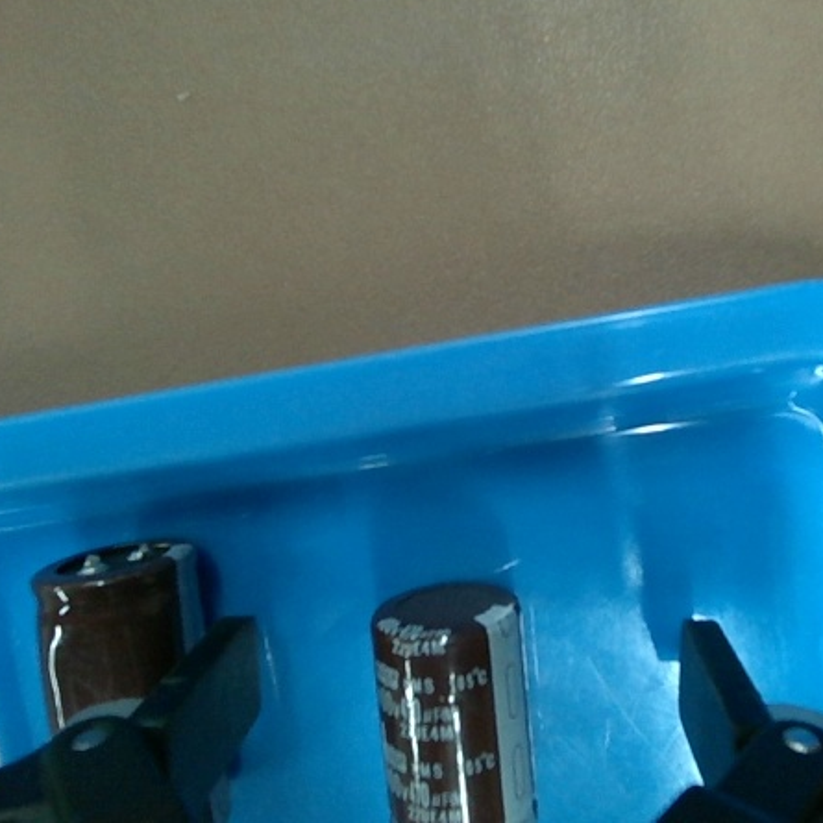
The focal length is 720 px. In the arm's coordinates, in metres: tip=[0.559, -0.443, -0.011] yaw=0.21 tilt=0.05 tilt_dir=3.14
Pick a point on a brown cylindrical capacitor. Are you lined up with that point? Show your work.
Brown cylindrical capacitor: at (444, 638)
Going straight down, the gripper lands at: (469, 658)
Gap right in the image ≈ 0.000 m
Gap up in the image ≈ 0.019 m
Image right, in the arm's axes = (cos(yaw), sin(yaw)) = (cos(0.21), sin(0.21)) = (0.978, 0.208)
Image up, in the arm's axes = (-sin(yaw), cos(yaw)) = (-0.208, 0.978)
Move = gap right · image right + gap up · image up = 0.000 · (0.978, 0.208) + 0.019 · (-0.208, 0.978) = (-0.004, 0.019) m
Goal = tip + move = (0.559, -0.443) + (-0.004, 0.019) = (0.555, -0.424) m
Distance to move = √((-0.004)² + 0.019²) = 0.019 m
Lined up (within 0.02 m)? 0.019 < 0.02, so yes
